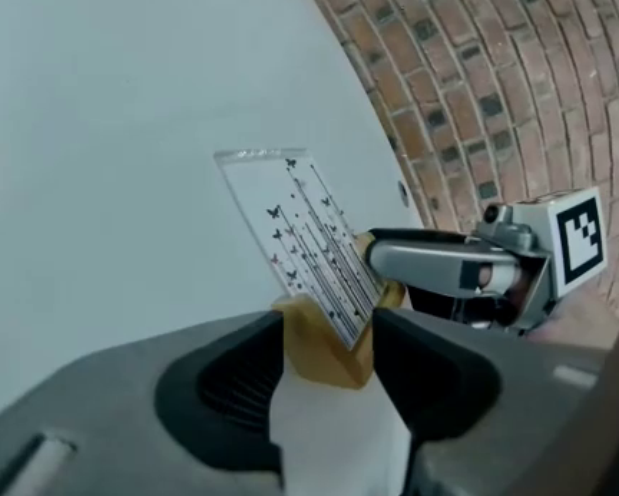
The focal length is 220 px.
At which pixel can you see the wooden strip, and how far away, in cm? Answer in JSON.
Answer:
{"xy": [327, 347], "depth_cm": 11.1}

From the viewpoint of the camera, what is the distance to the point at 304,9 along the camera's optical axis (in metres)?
0.242

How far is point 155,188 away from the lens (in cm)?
8.9

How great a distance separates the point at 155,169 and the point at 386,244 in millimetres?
146

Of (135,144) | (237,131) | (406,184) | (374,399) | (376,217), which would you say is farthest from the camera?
(406,184)

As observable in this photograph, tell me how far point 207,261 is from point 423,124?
1.562 feet

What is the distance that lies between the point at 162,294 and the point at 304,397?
11.1cm

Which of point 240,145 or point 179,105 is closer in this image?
point 179,105

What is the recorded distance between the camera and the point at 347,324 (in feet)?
0.432

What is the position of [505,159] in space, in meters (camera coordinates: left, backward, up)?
(-0.417, -0.329, 0.174)

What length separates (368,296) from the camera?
0.153m

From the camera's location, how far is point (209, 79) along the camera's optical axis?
0.113 meters

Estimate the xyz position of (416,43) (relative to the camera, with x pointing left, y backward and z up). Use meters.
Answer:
(-0.204, -0.275, 0.392)

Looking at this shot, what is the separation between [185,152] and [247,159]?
0.040 metres

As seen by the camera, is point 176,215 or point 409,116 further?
point 409,116

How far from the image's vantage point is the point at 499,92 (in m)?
0.258

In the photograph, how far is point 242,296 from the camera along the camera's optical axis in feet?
0.387

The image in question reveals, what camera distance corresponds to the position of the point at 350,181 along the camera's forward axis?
9.39 inches
